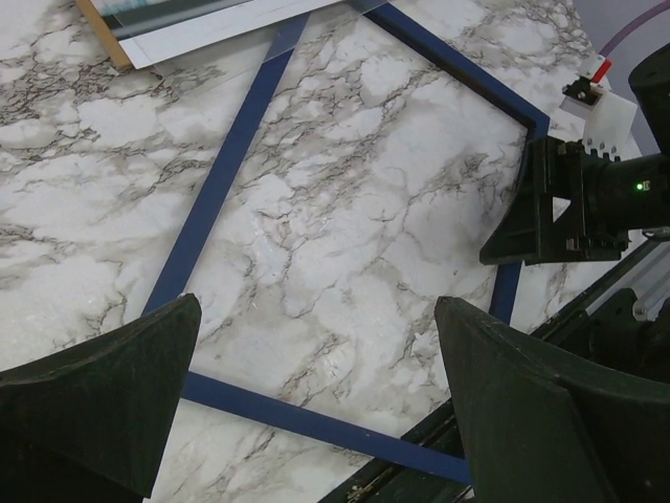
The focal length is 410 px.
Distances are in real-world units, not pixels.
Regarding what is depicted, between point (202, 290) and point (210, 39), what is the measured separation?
21.6cm

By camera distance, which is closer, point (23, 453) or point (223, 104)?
point (23, 453)

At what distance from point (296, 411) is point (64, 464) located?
0.285m

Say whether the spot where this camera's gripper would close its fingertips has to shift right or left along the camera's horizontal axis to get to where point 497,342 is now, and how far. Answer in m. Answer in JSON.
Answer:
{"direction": "right", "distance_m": 0.045}

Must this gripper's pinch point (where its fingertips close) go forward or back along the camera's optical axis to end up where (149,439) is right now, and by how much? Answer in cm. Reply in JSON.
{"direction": "back", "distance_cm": 4.1}

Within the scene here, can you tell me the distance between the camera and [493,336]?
102 mm

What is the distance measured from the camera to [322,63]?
0.415 meters

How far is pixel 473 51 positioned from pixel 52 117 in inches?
18.02

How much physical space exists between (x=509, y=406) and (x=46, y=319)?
0.318 m

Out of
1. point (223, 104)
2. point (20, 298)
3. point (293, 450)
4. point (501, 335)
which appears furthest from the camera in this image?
point (223, 104)

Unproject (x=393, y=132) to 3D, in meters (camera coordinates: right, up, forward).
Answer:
(0.059, 0.132, 0.436)

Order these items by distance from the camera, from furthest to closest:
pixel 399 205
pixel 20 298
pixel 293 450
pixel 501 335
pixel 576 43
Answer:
pixel 576 43 → pixel 399 205 → pixel 293 450 → pixel 20 298 → pixel 501 335

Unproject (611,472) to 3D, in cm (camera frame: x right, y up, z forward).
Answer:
(4.2, -3.3, 6.1)

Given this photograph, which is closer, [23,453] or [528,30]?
[23,453]

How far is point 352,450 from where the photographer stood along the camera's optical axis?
363 mm

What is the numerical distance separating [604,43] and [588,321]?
1.380ft

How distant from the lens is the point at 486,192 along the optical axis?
0.476 m

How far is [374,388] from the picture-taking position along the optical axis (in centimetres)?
38.2

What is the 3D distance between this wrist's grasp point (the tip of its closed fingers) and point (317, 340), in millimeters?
226

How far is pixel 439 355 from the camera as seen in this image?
41.6 centimetres

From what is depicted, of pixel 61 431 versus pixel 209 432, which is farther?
pixel 209 432

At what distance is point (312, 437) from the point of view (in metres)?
0.343

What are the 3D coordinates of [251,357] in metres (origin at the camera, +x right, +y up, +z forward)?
(-0.072, -0.085, 0.343)

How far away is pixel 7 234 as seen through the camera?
0.949ft

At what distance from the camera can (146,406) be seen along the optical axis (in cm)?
10.7

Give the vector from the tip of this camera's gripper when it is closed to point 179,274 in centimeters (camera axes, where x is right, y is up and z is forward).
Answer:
(-12.0, 0.5, 17.7)

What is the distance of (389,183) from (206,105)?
191 mm
